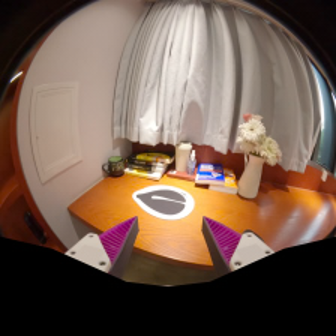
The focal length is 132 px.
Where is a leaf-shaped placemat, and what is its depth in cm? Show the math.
Location: (161, 200)
Endpoints: (133, 199), (193, 206)
Size in pixels = √((193 - 133)² + (206 - 199)²) = 60 px
Real size ≈ 25.1 cm
Distance from the camera = focal length · real size / size in pixels = 132 · 25.1 / 60 = 55.2 cm
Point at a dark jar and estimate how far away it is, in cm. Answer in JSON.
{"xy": [114, 164], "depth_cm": 64.6}
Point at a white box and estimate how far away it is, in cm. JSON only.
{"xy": [183, 158], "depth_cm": 69.9}
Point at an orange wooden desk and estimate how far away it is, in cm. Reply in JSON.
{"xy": [225, 213], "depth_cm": 47.3}
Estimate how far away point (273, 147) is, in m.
0.412
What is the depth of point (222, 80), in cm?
54.2
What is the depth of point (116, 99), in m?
0.592
